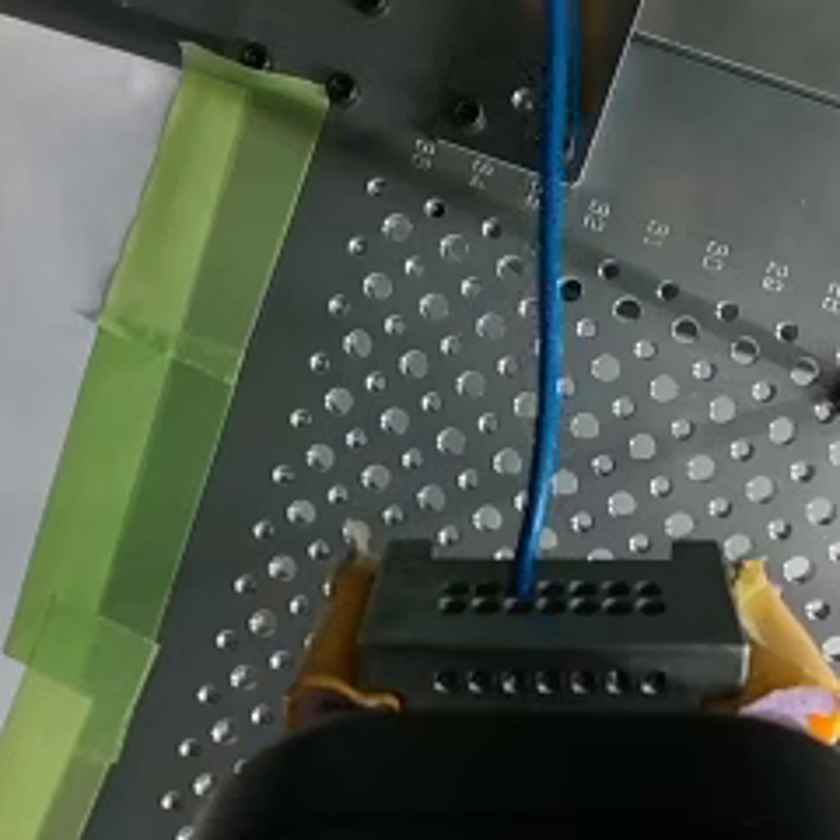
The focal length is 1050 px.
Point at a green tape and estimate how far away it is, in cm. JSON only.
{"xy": [246, 117], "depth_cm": 34.5}
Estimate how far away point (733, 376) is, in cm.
33.6
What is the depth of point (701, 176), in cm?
33.3
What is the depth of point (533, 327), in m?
0.341
